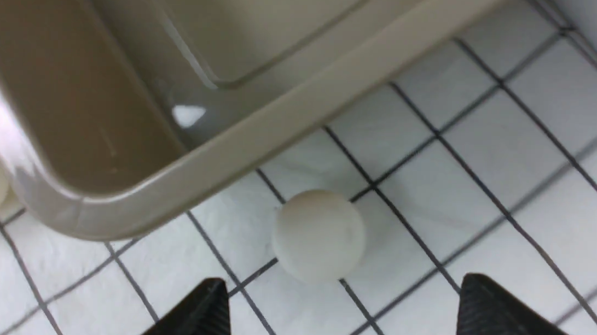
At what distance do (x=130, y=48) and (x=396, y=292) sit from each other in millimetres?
185

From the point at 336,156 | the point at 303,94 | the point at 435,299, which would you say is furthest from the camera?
the point at 336,156

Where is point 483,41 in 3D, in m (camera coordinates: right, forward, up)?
(0.092, 0.244, 0.062)

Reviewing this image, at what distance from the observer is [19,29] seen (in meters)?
0.21

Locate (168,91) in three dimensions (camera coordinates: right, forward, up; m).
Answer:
(-0.066, 0.261, 0.039)

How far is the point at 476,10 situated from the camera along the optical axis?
0.518 feet

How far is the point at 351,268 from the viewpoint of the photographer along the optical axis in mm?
228

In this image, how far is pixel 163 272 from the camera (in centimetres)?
23.9

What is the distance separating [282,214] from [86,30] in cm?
13.8

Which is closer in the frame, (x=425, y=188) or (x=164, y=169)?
(x=164, y=169)

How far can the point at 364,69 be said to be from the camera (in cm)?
15.7

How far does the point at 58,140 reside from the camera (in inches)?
7.02

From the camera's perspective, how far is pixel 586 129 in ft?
0.75

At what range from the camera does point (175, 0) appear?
0.895 ft

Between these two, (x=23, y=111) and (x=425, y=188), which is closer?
(x=23, y=111)

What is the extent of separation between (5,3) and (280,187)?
140 millimetres

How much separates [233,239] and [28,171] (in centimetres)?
9.8

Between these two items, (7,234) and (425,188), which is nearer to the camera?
(425,188)

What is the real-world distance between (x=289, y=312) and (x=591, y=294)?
0.14 metres

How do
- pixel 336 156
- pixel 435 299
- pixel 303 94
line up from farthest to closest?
pixel 336 156 → pixel 435 299 → pixel 303 94

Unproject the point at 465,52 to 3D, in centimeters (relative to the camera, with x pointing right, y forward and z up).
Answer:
(8.3, 24.4, 5.7)

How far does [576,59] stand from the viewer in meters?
0.23

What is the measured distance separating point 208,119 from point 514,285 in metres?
0.17
